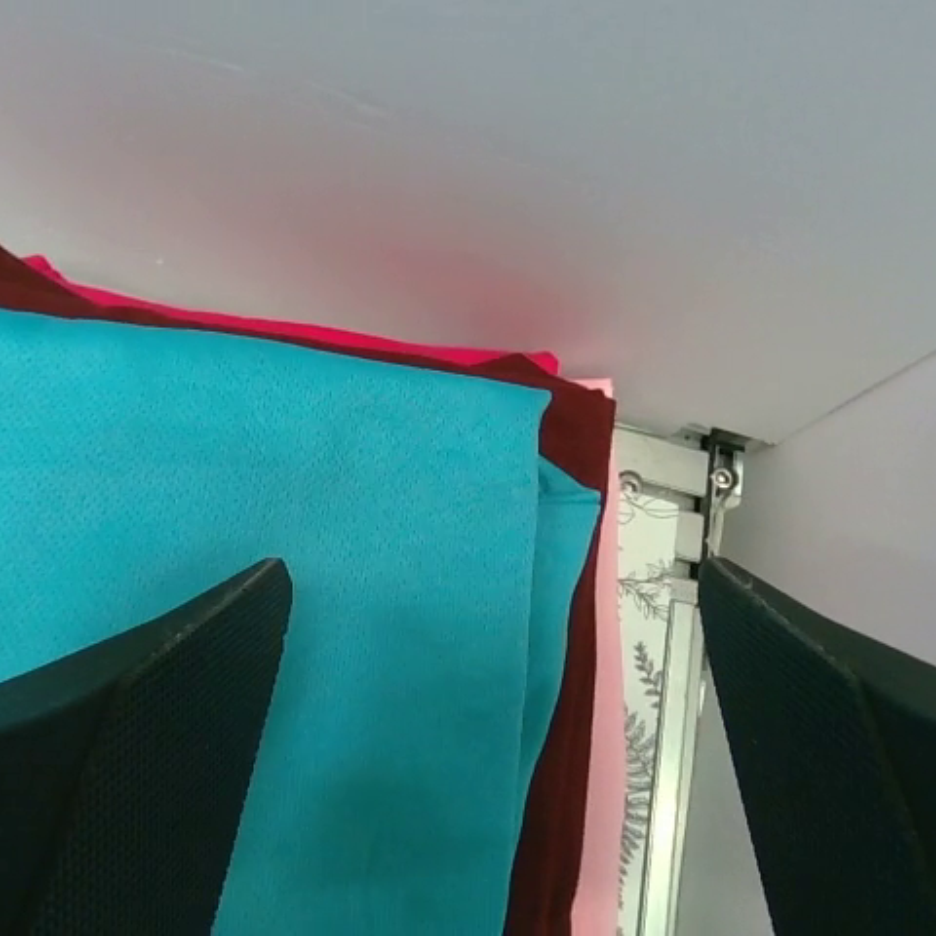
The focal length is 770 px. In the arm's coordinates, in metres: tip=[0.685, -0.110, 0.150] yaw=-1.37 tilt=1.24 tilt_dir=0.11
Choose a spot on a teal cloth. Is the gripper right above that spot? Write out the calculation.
Teal cloth: at (80, 472)
Going straight down, the gripper lands at: (448, 613)
Offset right in the picture ≈ -0.086 m
Offset up in the picture ≈ 0.027 m
Picture right, in the arm's axes = (cos(yaw), sin(yaw)) = (cos(-1.37), sin(-1.37)) = (0.199, -0.980)
Picture up, in the arm's axes = (-sin(yaw), cos(yaw)) = (0.980, 0.199)
Move = offset right × picture right + offset up × picture up = -0.086 × (0.199, -0.980) + 0.027 × (0.980, 0.199) = (0.009, 0.090) m
Target = tip + move = (0.685, -0.110) + (0.009, 0.090) = (0.694, -0.020) m
Length of the move = √(0.009² + 0.090²) = 0.090 m
Lined up (within 0.02 m)? 0.090 ≥ 0.02, so no
